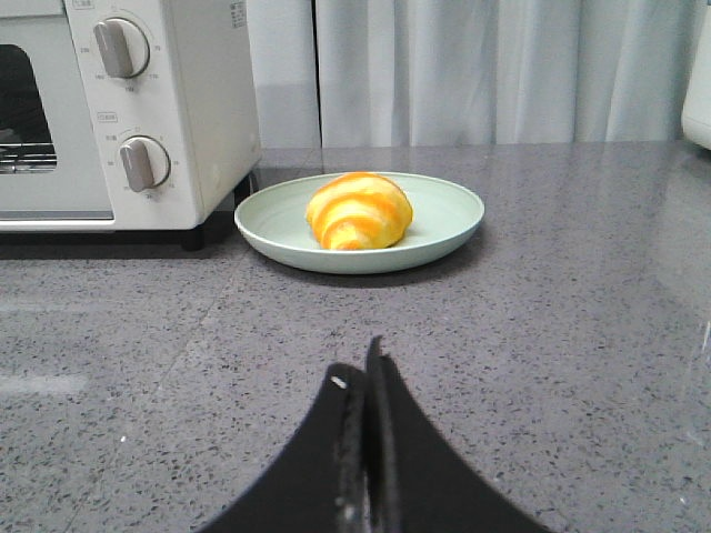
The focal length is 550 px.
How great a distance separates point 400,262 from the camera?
364 millimetres

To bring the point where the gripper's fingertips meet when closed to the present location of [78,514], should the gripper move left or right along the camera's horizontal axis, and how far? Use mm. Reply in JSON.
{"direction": "left", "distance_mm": 105}

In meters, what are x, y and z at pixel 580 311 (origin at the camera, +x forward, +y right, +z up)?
(0.329, 0.136, -0.035)

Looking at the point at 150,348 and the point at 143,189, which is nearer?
the point at 150,348

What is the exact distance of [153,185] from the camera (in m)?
0.386

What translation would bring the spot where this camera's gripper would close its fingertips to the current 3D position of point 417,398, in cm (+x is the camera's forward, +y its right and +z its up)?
(14.4, 2.8, -3.7)

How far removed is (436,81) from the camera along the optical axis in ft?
2.337

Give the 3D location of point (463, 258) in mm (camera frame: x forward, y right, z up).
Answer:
(406, 83, -3)

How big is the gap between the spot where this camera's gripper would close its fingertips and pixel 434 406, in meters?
0.148

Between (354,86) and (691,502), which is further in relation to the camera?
(354,86)

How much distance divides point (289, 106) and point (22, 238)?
39.8 cm

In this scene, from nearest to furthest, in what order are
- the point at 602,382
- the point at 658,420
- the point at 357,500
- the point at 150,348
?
the point at 357,500
the point at 658,420
the point at 602,382
the point at 150,348

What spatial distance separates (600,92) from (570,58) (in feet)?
0.215

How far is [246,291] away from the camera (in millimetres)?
368

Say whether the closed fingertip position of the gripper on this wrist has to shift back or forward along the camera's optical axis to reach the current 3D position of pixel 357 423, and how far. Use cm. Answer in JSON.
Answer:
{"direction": "back", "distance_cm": 2.9}

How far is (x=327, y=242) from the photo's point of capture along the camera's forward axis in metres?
0.385

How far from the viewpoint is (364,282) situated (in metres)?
0.375

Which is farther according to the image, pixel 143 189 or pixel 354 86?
pixel 354 86

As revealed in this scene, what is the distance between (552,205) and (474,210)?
0.113 meters

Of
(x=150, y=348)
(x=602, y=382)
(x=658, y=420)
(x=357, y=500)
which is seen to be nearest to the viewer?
(x=357, y=500)

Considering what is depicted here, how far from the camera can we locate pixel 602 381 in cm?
26.8

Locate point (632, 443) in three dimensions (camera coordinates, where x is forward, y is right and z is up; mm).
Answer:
(229, 117, -79)

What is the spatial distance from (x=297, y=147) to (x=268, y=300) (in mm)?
452

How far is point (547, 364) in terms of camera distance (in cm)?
28.1

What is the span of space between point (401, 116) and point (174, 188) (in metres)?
0.425

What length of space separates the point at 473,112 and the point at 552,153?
118 millimetres

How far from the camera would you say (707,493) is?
205 mm
